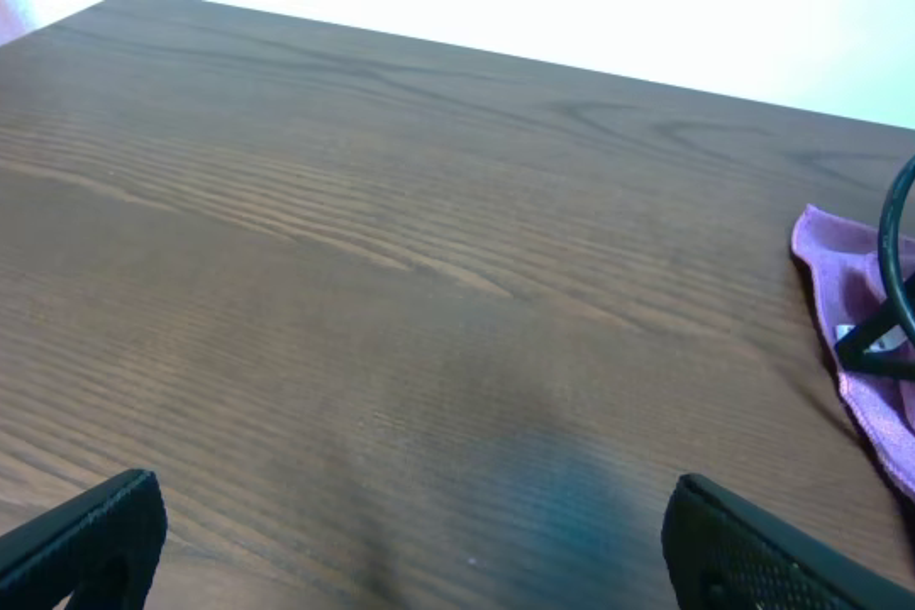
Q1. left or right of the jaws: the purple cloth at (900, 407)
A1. right

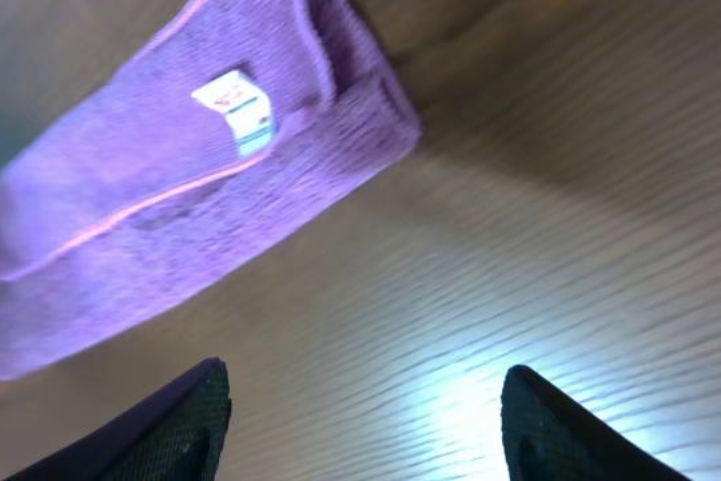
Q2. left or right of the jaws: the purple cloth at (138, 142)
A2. left

